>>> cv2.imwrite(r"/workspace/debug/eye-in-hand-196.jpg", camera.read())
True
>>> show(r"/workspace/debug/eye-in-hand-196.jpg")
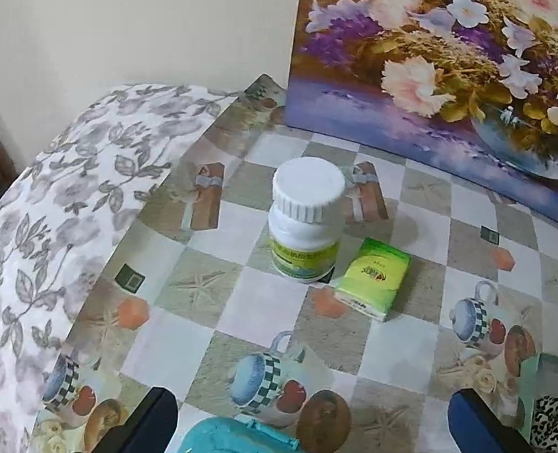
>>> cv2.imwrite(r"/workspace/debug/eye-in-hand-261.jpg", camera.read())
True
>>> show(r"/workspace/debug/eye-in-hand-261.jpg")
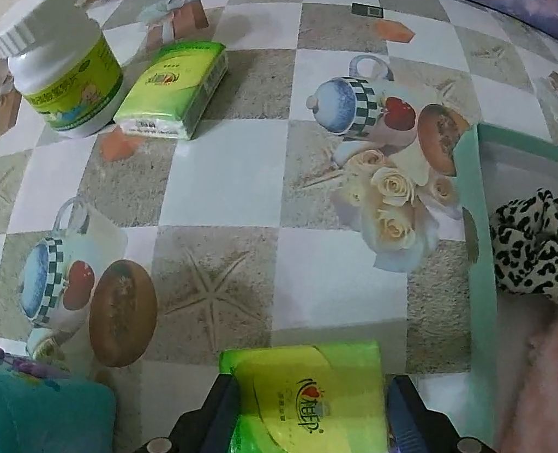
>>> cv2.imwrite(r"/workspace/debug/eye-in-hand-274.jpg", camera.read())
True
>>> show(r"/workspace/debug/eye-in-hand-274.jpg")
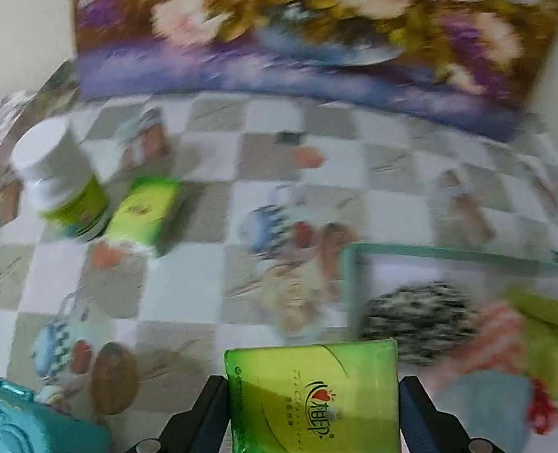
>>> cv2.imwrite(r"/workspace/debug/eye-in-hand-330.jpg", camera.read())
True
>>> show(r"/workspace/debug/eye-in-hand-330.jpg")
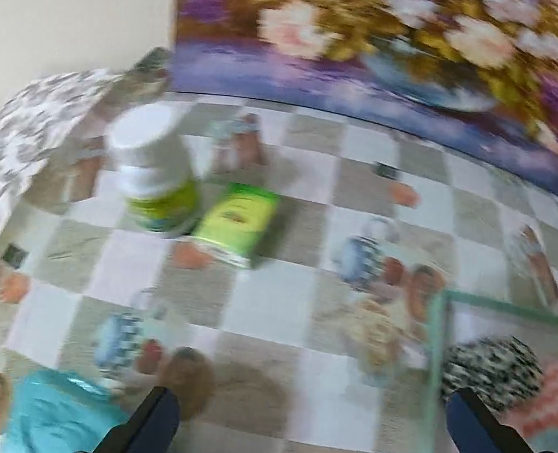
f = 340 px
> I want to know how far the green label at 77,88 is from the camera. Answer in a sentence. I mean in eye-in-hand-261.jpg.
The distance from the camera to the green label at 77,88 is 0.155 meters.
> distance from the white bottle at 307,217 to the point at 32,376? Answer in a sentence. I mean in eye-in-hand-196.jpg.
The distance separating the white bottle at 307,217 and the point at 32,376 is roughly 0.297 meters.
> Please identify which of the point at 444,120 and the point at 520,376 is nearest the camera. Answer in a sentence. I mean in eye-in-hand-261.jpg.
Comparing the point at 444,120 and the point at 520,376, the smaller distance from the camera belongs to the point at 520,376.
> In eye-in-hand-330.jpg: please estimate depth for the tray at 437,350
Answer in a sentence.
Relative to the camera, the tray at 437,350 sits at a depth of 0.195 meters.
